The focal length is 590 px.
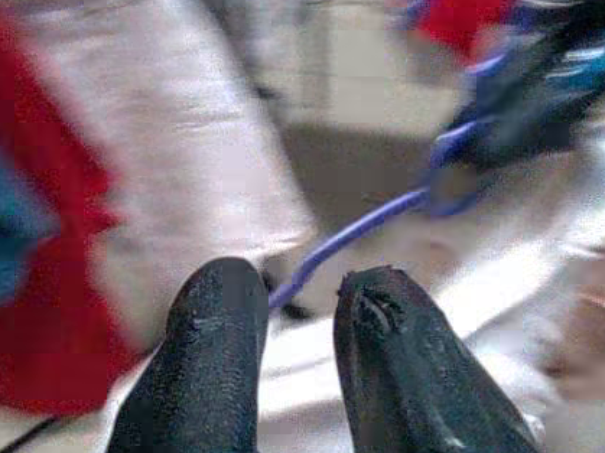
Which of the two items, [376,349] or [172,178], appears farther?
[172,178]

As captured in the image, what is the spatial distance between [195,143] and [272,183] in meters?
0.125

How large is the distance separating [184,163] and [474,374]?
23.79 inches

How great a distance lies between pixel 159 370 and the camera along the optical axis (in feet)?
0.219

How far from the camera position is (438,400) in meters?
0.063

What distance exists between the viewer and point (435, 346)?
0.071 metres

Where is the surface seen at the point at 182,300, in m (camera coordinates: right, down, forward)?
(-0.016, 0.010, 0.076)

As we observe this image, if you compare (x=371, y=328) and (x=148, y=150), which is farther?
(x=148, y=150)

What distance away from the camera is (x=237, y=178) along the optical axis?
69.0cm

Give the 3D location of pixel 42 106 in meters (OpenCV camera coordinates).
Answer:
(-0.223, -0.103, 0.486)

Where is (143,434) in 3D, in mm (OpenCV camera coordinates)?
(-17, 22, 60)

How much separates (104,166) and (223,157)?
14.4cm

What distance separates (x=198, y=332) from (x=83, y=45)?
586 millimetres

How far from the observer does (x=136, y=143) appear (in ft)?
2.089

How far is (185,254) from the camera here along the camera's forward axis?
706mm

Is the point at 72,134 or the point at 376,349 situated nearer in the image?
the point at 376,349

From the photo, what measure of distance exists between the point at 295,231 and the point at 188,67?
0.260 m

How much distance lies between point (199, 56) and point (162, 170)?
5.26 inches

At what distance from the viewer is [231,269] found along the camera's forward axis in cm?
8.8

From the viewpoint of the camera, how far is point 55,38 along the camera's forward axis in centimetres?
57.5

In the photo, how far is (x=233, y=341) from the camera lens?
70mm
